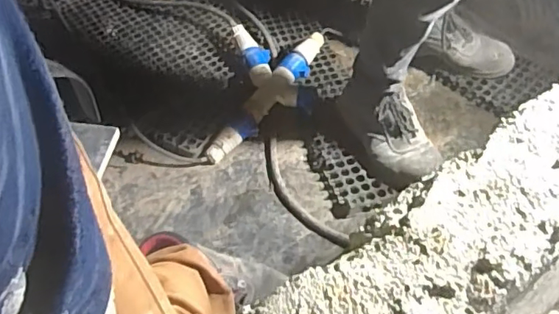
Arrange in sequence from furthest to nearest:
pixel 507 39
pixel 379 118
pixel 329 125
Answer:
pixel 507 39
pixel 329 125
pixel 379 118

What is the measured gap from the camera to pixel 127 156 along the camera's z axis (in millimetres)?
1099

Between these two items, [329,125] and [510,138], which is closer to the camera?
[510,138]

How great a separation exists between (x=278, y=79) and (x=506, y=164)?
744mm

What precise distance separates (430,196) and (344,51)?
942 mm

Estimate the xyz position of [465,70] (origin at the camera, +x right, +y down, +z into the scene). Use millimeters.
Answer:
(418, -199, 1208)

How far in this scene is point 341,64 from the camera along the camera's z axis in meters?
1.27

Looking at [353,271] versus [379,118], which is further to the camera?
[379,118]

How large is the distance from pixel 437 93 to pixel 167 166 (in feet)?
2.06

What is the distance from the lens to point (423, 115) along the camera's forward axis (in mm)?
1240

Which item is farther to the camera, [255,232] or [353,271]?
[255,232]

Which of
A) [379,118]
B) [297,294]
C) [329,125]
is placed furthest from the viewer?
[329,125]

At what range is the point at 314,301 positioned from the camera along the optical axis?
365 mm

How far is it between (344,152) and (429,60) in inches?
13.24

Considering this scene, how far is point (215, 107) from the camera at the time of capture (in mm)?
1201

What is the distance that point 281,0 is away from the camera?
4.745 ft

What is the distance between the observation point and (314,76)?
3.941 ft

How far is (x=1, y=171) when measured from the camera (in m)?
0.13

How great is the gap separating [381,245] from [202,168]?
0.73 m

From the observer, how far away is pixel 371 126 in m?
1.07

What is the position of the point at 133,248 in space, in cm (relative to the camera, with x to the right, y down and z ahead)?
(-13.4, 8.1, 50.2)

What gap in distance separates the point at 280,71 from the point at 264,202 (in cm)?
28.4

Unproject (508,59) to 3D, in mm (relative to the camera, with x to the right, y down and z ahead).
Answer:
(498, -218, 1165)
